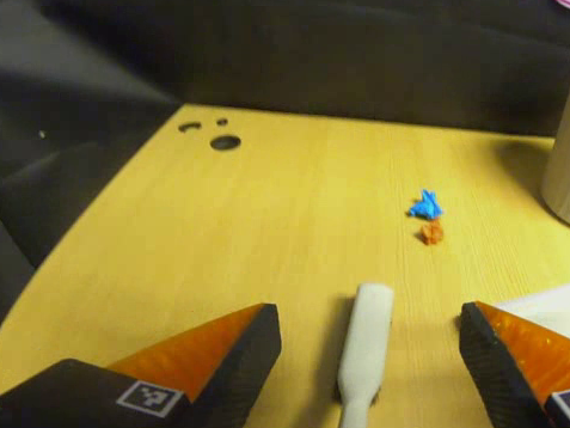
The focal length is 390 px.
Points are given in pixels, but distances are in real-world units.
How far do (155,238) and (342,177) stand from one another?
28.6cm

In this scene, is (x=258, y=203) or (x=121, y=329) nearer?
(x=121, y=329)

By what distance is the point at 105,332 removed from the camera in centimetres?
37.2

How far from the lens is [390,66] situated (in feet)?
1.895

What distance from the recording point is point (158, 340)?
1.214ft

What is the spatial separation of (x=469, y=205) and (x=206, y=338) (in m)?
0.459

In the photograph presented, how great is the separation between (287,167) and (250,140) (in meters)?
0.111

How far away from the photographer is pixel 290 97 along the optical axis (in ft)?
2.195

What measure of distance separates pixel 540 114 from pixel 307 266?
0.546 metres

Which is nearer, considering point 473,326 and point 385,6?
point 473,326

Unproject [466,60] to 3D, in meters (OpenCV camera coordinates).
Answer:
(0.302, -0.288, 0.539)

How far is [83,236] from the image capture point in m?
0.479

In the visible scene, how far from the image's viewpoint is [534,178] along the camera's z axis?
537mm

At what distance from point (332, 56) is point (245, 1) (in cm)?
18.3

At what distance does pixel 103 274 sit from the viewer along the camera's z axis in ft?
1.420

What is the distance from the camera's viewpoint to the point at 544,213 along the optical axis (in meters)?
0.477

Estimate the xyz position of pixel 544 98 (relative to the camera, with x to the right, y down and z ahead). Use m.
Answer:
(0.473, -0.225, 0.552)

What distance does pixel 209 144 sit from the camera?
0.642 meters

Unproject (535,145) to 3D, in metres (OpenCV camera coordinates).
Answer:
(0.486, -0.135, 0.617)

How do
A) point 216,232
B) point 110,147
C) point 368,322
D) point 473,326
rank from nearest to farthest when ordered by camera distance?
point 473,326, point 368,322, point 216,232, point 110,147

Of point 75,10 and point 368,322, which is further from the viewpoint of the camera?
point 75,10

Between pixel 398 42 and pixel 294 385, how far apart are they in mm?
567

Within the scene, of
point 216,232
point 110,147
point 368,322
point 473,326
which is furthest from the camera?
point 110,147
